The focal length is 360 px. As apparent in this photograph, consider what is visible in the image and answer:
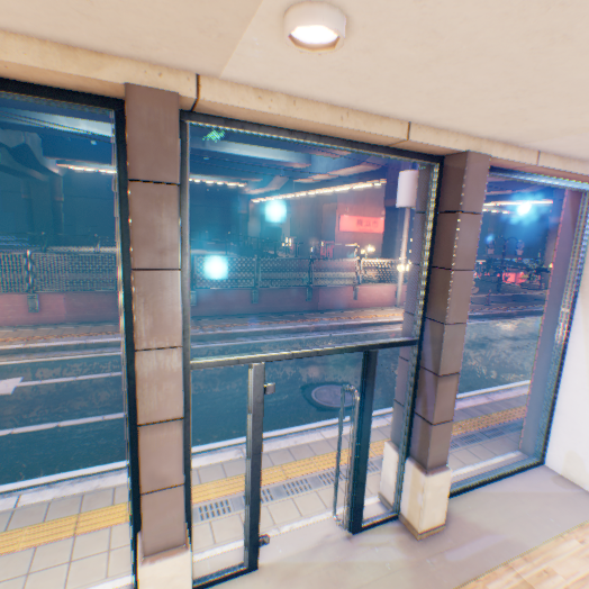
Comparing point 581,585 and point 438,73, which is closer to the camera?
point 438,73

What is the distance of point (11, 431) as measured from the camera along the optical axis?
20.9ft

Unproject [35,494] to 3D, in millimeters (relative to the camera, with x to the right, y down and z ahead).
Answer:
(-3221, 2495, 4653)

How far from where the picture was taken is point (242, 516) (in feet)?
14.2

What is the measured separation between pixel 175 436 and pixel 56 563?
2399mm

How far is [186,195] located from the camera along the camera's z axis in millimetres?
2770

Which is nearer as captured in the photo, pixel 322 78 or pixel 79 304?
pixel 322 78

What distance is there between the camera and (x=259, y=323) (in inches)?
510

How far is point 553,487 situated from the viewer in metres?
4.94

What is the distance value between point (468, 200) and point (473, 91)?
1297mm

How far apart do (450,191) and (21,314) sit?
12689 millimetres

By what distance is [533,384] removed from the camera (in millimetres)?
5570

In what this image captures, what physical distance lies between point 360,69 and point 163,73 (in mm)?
1236

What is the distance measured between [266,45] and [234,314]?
12323 mm

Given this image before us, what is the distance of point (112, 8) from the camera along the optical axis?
67.9 inches

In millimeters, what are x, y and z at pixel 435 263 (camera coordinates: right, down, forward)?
(1502, -326, 3741)

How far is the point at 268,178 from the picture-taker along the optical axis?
34802mm

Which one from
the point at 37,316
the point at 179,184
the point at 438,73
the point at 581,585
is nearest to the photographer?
the point at 438,73

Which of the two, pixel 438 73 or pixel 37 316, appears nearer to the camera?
pixel 438 73

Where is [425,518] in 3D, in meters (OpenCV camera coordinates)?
(1.51, 2.58, 4.03)

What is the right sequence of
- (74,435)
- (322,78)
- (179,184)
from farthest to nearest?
(74,435), (179,184), (322,78)

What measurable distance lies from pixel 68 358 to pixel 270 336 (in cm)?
564

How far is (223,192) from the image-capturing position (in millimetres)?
55554
